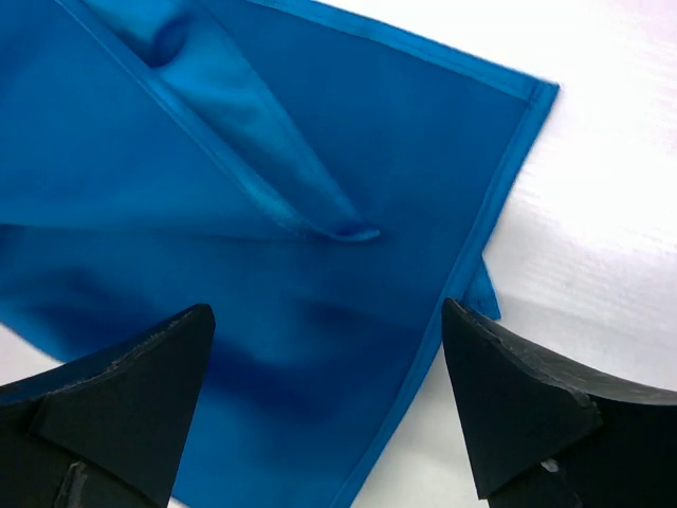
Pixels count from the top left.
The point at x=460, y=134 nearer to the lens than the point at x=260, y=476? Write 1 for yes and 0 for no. 1
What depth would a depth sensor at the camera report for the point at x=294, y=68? 19.3 centimetres
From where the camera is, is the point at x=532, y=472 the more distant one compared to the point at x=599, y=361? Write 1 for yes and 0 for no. 0
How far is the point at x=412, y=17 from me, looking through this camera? 17.8 centimetres
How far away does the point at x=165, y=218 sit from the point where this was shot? 18.3 centimetres
